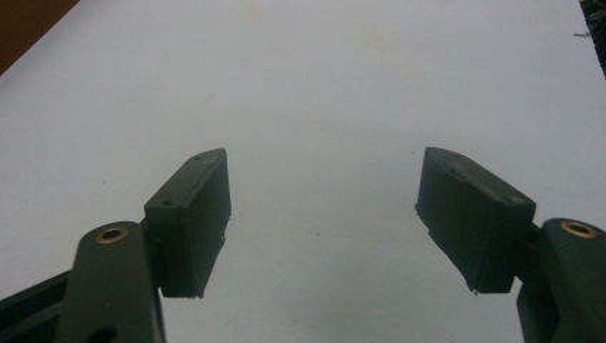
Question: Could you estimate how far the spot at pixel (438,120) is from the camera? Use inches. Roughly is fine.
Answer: Approximately 7 in.

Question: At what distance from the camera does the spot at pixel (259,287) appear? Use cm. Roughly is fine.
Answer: 14 cm.

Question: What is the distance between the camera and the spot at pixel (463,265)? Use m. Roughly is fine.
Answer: 0.08 m, roughly.

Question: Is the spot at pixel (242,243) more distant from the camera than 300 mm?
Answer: No

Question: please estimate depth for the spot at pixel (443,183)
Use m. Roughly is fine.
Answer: Approximately 0.09 m.

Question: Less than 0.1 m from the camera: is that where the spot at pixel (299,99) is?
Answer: No

